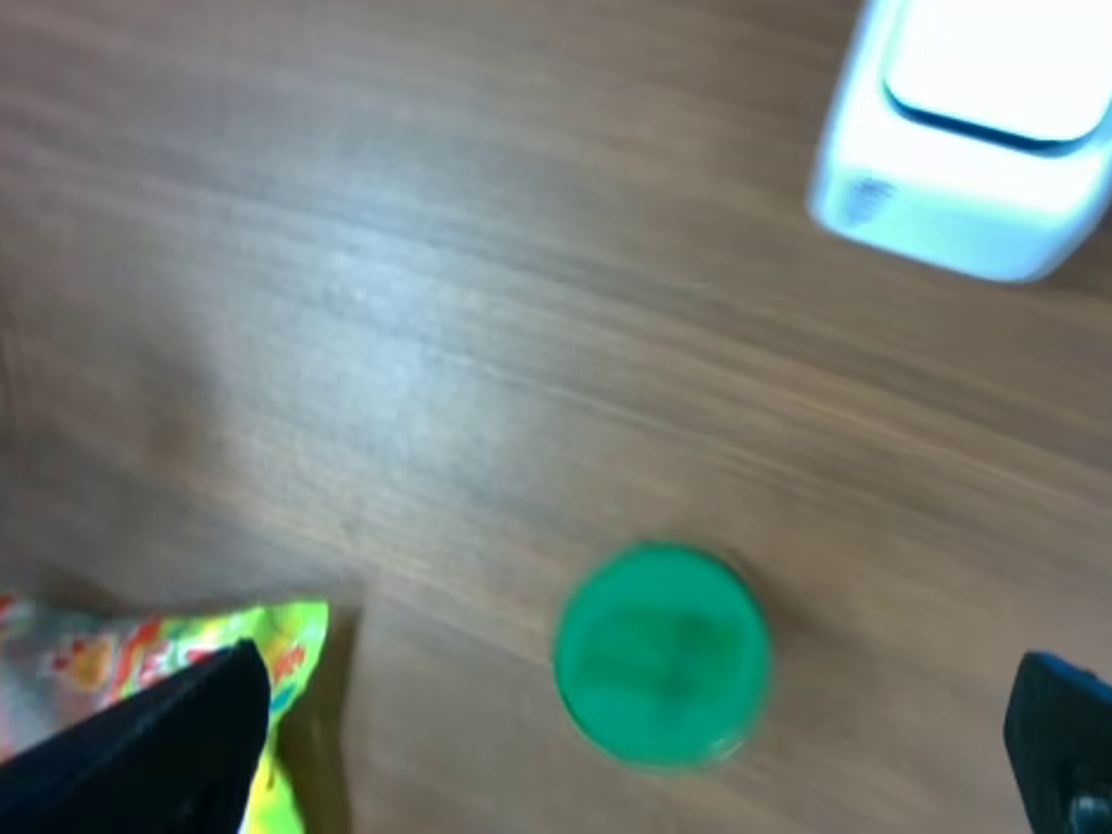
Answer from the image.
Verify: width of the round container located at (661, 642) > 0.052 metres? Yes.
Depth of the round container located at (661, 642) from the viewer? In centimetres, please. 23.4 centimetres, roughly.
